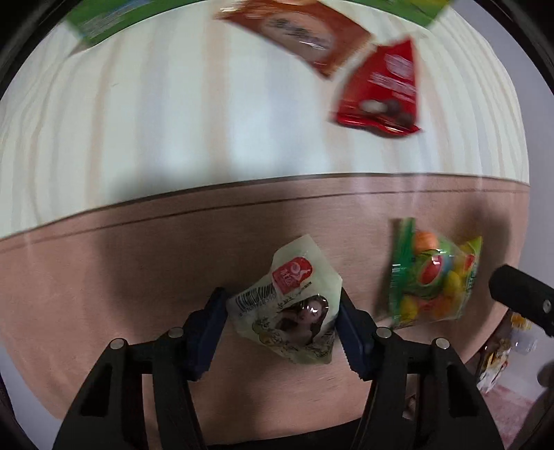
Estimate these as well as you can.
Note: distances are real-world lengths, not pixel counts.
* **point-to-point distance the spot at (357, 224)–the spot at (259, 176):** 6.0cm.
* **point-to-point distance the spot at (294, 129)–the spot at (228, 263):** 7.5cm.
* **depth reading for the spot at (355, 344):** 6.9cm.
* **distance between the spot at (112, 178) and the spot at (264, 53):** 10.4cm.
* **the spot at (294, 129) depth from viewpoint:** 9.5cm.
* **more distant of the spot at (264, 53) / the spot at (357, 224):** The spot at (357, 224).
